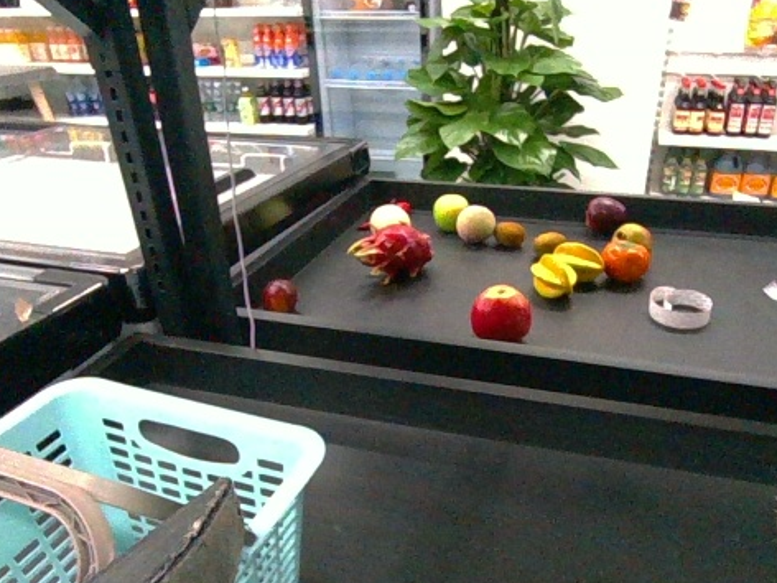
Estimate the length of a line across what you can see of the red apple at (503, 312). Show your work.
True size ≈ 8.9 cm
Opposite edges: (471, 312), (530, 312)
Size in the image = 530 − 471 = 59 px
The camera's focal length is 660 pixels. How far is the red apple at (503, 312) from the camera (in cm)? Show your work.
Distance = focal length × true size ÷ size in the image = 660 × 8.9 ÷ 59 = 99.6 cm
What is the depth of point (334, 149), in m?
1.54
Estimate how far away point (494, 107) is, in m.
2.20
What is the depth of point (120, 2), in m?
0.71
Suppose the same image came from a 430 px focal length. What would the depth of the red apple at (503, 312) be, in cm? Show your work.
Distance = focal length × true size ÷ size in the image = 430 × 8.9 ÷ 59 = 64.9 cm
